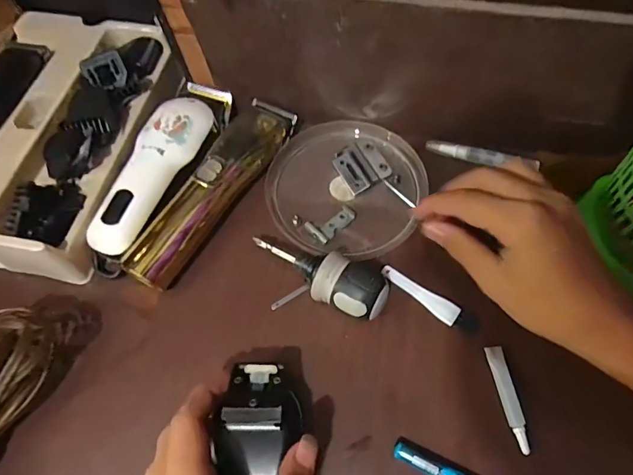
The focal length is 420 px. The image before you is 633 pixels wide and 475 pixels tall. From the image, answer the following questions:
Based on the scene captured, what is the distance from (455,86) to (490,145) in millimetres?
65

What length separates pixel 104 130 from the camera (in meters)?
0.347

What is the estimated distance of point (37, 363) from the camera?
0.282 meters

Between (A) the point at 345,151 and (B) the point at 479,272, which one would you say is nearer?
(B) the point at 479,272

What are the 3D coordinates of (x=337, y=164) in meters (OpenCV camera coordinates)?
(0.019, -0.065, 0.371)

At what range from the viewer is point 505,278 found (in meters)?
0.239

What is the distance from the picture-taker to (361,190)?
0.355 m

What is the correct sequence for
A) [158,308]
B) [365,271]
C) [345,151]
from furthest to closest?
[345,151], [158,308], [365,271]

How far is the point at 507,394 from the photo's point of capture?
0.899 ft

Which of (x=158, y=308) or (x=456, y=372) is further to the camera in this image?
(x=158, y=308)

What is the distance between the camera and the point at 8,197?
32.6cm

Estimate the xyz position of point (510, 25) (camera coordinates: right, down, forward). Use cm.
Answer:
(12.8, -14.0, 26.7)

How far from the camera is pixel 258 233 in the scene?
343 mm

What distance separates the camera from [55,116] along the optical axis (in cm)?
35.5

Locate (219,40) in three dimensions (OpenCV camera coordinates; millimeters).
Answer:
(-76, -155, 338)

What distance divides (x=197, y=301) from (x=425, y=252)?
0.586 ft

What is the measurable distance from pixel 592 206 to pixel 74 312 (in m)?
0.409

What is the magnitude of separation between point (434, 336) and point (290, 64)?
0.797 ft

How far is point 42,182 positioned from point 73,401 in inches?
6.49

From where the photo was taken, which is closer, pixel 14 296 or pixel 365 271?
pixel 365 271

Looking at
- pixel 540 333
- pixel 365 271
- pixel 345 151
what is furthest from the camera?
pixel 345 151

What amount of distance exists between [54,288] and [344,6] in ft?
0.992

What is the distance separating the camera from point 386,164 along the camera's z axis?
368mm
